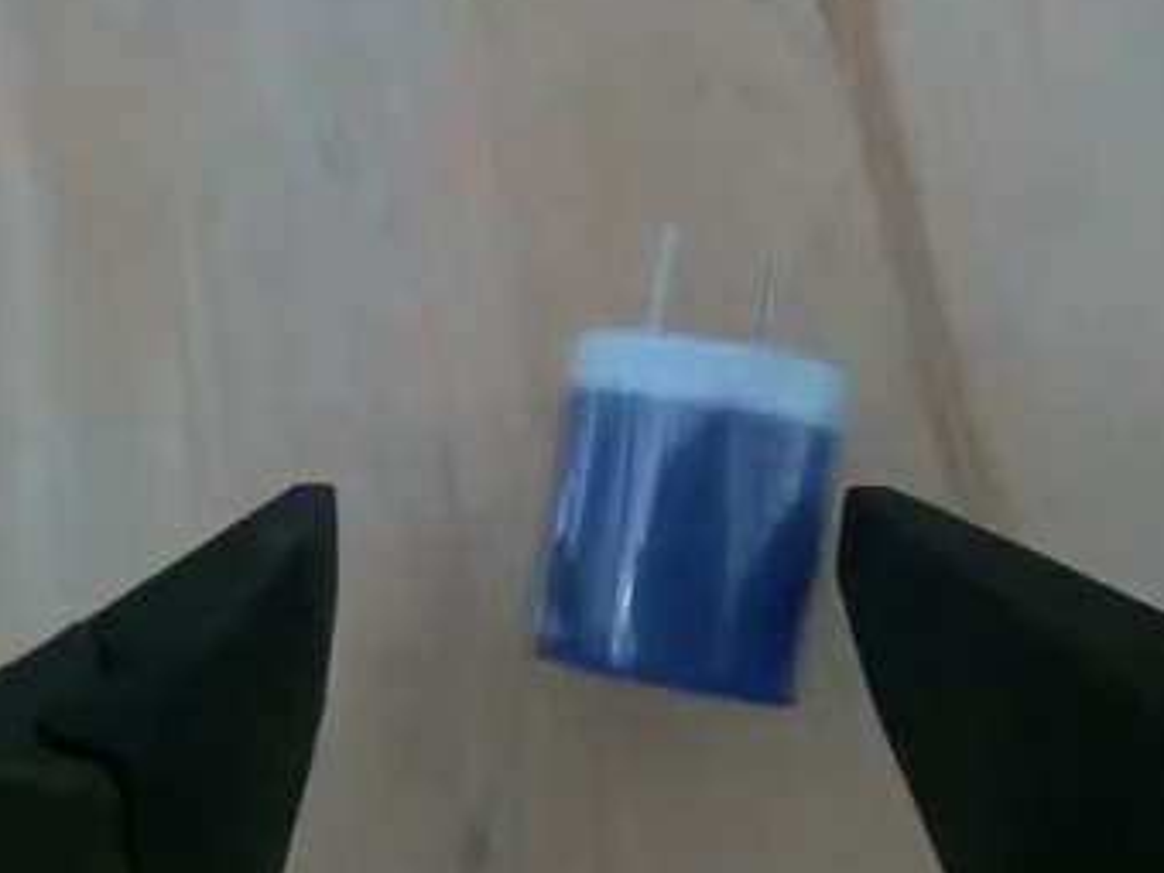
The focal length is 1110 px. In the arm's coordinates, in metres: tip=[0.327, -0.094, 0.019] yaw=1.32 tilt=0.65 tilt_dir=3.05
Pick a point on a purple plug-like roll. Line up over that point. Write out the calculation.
Purple plug-like roll: pixel (682, 518)
Going straight down, the gripper lands at: (587, 523)
Error right in the picture ≈ 0.009 m
Error up in the picture ≈ -0.001 m
Picture right, in the arm's axes = (cos(yaw), sin(yaw)) = (cos(1.32), sin(1.32)) = (0.248, 0.969)
Picture up, in the arm's axes = (-sin(yaw), cos(yaw)) = (-0.969, 0.248)
Move = error right × picture right + error up × picture up = 0.009 × (0.248, 0.969) + (-0.001) × (-0.969, 0.248) = (0.003, 0.008) m
Goal = tip + move = (0.327, -0.094) + (0.003, 0.008) = (0.330, -0.086) m
Distance to move = √(0.003² + 0.008²) = 0.009 m
Already lined up (within 0.02 m)? 0.009 < 0.02, so yes
